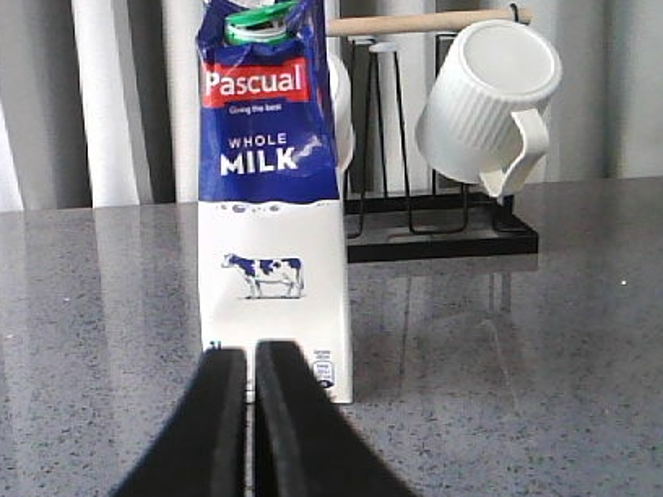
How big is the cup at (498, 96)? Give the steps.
True size ~ 11.8 cm
Endpoints: (463, 180), (528, 28)
Size in the image = sqrt((528 - 463)**2 + (180 - 28)**2) = 165 px
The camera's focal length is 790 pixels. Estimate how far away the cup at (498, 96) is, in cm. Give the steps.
Distance from the camera = focal length * true size / size in the image = 790 * 11.8 / 165 = 56.5 cm
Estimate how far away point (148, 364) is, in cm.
46.3
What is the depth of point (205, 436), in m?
0.087
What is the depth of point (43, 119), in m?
0.784
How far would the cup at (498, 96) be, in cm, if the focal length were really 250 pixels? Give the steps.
Distance from the camera = focal length * true size / size in the image = 250 * 11.8 / 165 = 17.9 cm
